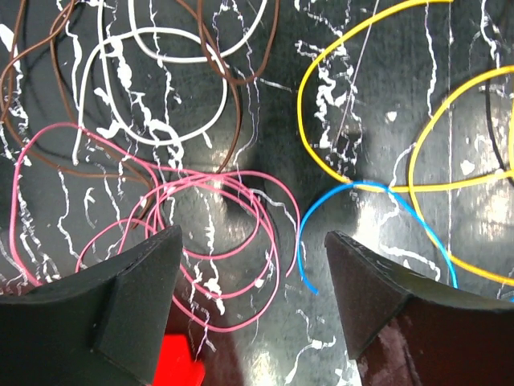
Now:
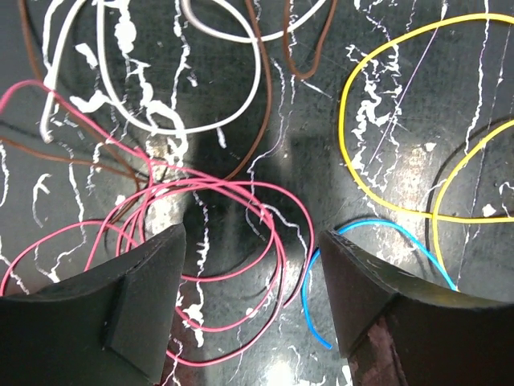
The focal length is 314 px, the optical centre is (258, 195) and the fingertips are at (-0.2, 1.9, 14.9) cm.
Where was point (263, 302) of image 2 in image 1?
[267, 273]
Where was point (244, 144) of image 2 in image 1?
[226, 142]
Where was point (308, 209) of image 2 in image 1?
[289, 188]
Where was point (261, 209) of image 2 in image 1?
[250, 194]
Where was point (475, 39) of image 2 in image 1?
[416, 7]
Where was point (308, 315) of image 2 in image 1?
[308, 282]
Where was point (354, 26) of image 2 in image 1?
[298, 25]
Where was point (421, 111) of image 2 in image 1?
[376, 85]
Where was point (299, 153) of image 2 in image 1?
[272, 141]
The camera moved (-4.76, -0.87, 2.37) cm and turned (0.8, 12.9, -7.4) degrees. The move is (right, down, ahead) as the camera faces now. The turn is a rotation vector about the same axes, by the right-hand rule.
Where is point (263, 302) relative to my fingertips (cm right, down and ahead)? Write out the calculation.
Match in image 1: (267, 273)
Lens distortion: small
With the camera's turn undone = (267, 273) rotated by (-0.8, -12.9, 7.4) degrees = (185, 275)
Parallax in x = 185 - 263 = -78 px
Pixels from centre = 185 - 258 = -73 px
Depth = (focal length * move right - pixels from centre * move ahead) / parallax = (314 * (-4.76) - (-73) * 2.37) / (-78) = (-1494.64 - (-173.01)) / (-78) = -1321.63 / (-78) = 16.9 cm
Right of the camera = (x - centre x) * depth / focal length = (263 - 258) * 16.9 / 314 = 0.3 cm
Down from the camera = (y - centre y) * depth / focal length = (302 - 195) * 16.9 / 314 = 5.8 cm
Offset = (right, down, depth) - fingertips = (0.3, 5.8, 16.9) - (-0.2, 1.9, 14.9) = (0.5, 3.9, 2.0) cm
Between the fingers? no
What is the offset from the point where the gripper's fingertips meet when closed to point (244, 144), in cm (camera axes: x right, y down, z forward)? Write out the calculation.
Match in image 1: (226, 142)
Lens distortion: small
With the camera's turn undone = (226, 142) rotated by (-0.8, -12.9, 7.4) degrees = (159, 136)
Parallax in x = 159 - 244 = -85 px
Pixels from centre = 159 - 258 = -99 px
Depth = (focal length * move right - pixels from centre * move ahead) / parallax = (314 * (-4.76) - (-99) * 2.37) / (-85) = (-1494.64 - (-234.63)) / (-85) = -1260.01 / (-85) = 14.8 cm
Right of the camera = (x - centre x) * depth / focal length = (244 - 258) * 14.8 / 314 = -0.7 cm
Down from the camera = (y - centre y) * depth / focal length = (144 - 195) * 14.8 / 314 = -2.4 cm
Offset = (right, down, depth) - fingertips = (-0.7, -2.4, 14.8) - (-0.2, 1.9, 14.9) = (-0.5, -4.3, -0.1) cm
Between the fingers? no
